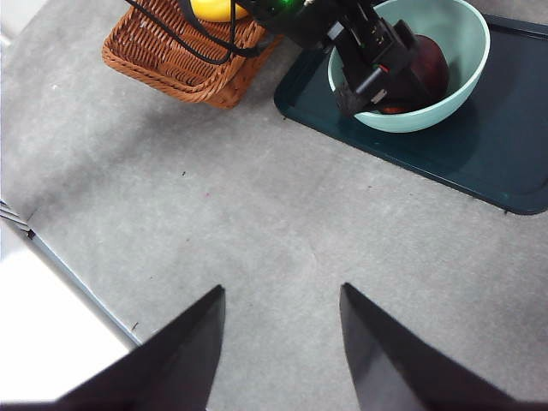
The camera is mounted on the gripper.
Prompt: To get the teal bowl at <459, 29> centred in the shot as soon as possible, should the camera turn left or right? Answer in JSON.
Response: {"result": "right"}

Prompt: If this image were displayed normally, would the part of the basket at <139, 50> show up on the left or right half? Answer in JSON.
Response: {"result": "left"}

